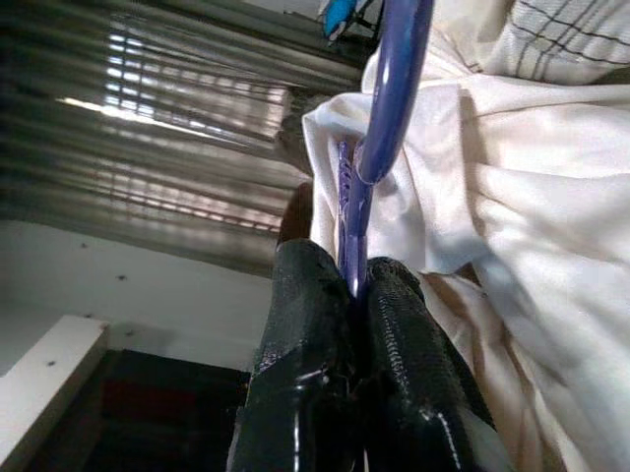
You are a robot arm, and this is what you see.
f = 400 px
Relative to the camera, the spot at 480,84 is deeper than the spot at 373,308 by 3.2 inches.
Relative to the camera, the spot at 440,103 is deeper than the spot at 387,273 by 2.9 inches.
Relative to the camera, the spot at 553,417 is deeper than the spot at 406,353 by 2.6 inches.
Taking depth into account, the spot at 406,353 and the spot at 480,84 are 5.1 inches apart.
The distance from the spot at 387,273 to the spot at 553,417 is 3.6 inches.
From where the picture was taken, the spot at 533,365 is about 5.4 inches away.
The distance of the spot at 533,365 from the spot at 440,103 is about 4.0 inches.
